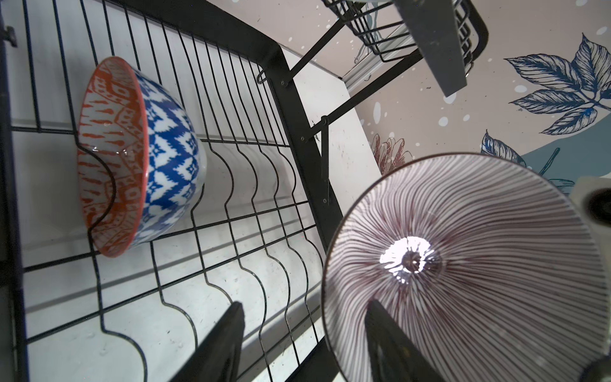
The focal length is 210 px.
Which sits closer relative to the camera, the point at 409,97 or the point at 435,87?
the point at 435,87

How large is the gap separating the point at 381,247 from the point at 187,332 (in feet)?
0.60

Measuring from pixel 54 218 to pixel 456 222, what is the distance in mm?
259

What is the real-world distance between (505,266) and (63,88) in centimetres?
32.9

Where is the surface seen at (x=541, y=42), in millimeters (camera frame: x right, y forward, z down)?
(513, 463, -290)

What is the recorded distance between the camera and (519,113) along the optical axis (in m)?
0.49

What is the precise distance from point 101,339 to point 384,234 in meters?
0.20

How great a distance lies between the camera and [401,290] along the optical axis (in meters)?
0.12

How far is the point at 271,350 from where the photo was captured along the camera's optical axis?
0.729ft

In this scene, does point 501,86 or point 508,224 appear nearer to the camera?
point 508,224

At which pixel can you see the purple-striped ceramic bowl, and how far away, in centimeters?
(479, 215), 10.5 centimeters

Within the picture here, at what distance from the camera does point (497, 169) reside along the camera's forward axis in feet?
0.29

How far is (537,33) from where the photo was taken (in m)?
0.47

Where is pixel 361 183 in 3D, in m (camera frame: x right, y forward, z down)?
(0.145, 0.543, -0.007)

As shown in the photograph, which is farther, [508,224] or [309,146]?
[309,146]

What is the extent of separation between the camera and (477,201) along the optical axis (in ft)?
0.34

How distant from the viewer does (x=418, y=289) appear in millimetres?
124

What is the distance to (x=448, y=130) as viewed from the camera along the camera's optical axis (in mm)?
588
